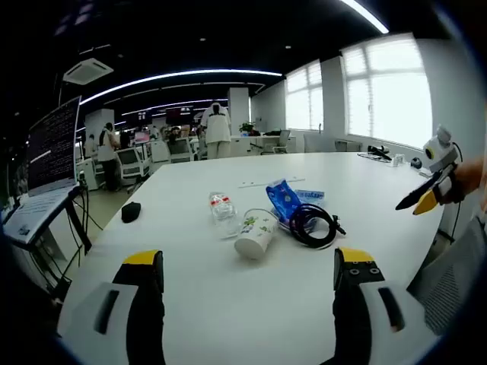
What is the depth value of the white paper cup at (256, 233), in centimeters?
The white paper cup at (256, 233) sits about 25.6 centimeters away.
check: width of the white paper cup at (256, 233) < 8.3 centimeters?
yes
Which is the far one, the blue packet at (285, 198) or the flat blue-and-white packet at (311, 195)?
It's the flat blue-and-white packet.
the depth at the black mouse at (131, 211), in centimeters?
About 37.5 centimeters.
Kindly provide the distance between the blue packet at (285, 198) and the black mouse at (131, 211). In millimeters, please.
It comes to 440 millimeters.
